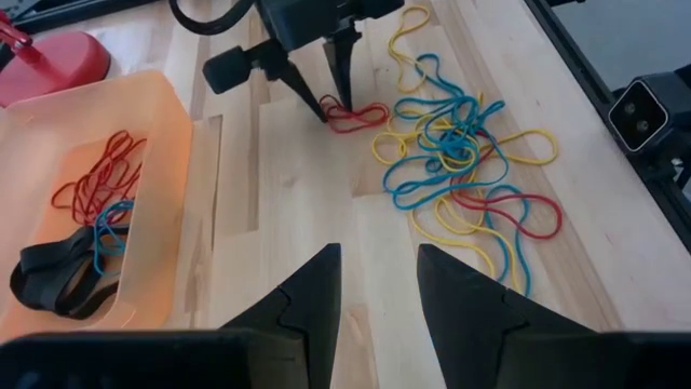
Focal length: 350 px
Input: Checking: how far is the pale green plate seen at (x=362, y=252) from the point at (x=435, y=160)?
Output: can't see any pale green plate
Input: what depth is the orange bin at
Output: 39.0cm
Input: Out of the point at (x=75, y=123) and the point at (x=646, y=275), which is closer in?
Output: the point at (x=646, y=275)
